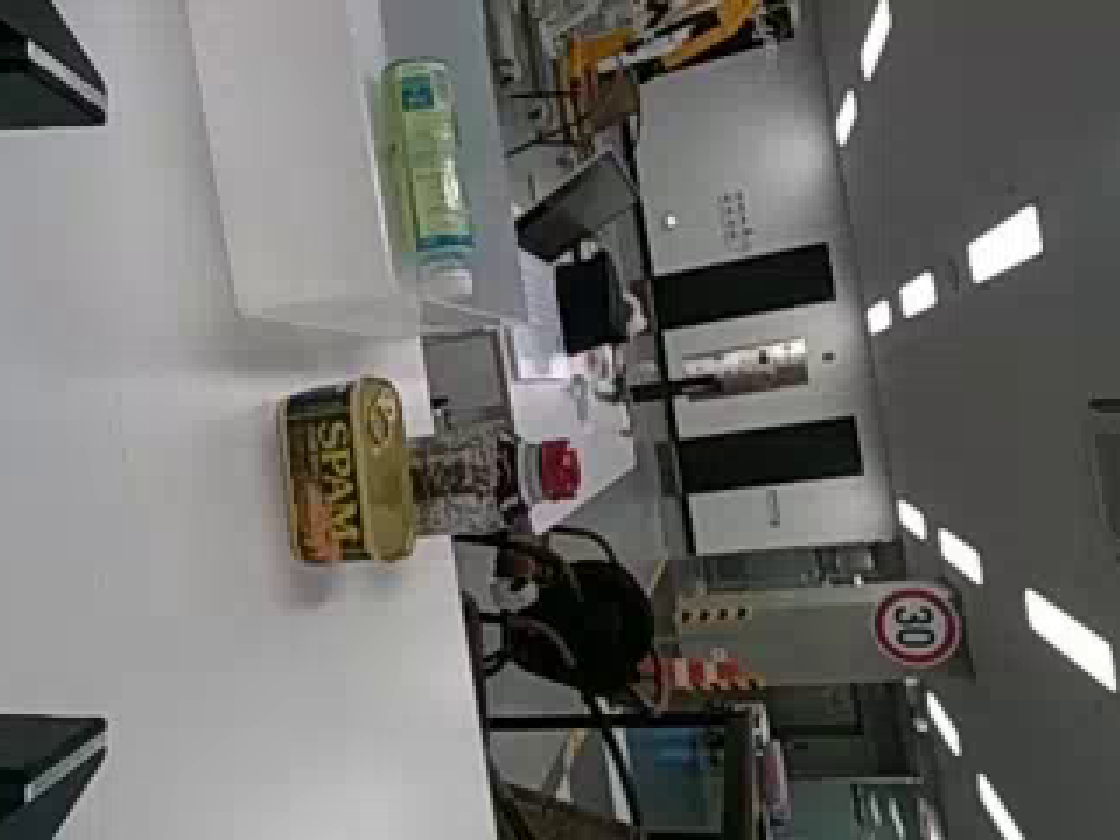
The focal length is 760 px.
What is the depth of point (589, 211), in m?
1.424
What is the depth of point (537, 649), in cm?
183.4
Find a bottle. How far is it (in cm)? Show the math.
Position in the image: (484, 474)
Edge pixels: (495, 425), (495, 530)
Size in the image = 530 - 425 = 105 px
Real size ≈ 6.6 cm
Distance from the camera = focal length × real size / size in the image = 760 × 6.6 / 105 = 47.8 cm
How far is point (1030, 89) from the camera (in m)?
4.023
